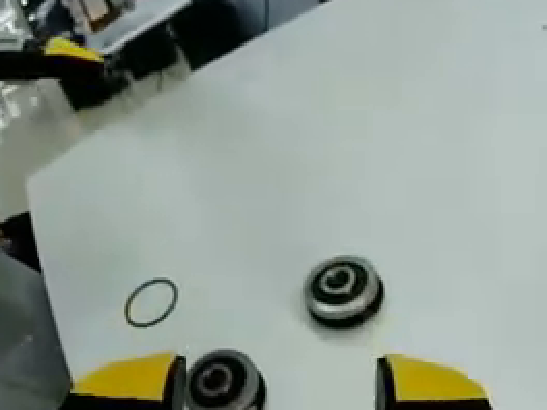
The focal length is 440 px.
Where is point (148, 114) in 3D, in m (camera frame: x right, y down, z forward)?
(-0.185, -0.129, 0.616)

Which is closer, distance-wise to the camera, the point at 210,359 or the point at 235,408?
the point at 235,408

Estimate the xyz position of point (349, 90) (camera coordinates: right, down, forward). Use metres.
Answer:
(0.082, -0.122, 0.454)

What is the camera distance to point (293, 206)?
0.332 meters

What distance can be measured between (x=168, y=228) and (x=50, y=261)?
0.136 m

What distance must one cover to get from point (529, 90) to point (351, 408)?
12.31 inches

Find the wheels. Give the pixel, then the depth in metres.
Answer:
[224, 390], 0.202 metres

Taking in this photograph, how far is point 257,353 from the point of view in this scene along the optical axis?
0.781 feet

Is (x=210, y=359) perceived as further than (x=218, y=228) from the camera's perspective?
No

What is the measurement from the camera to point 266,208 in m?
0.341

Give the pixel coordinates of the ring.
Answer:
(150, 303)

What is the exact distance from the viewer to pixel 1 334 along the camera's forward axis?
1.070 ft

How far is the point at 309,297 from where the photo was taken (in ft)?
0.770

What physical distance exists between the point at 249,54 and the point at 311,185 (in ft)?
1.345

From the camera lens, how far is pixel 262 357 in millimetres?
235

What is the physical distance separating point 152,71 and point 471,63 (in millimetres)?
3613

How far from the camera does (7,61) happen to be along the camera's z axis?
28.0 cm

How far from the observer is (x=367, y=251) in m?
0.270

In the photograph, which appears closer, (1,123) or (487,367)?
(487,367)
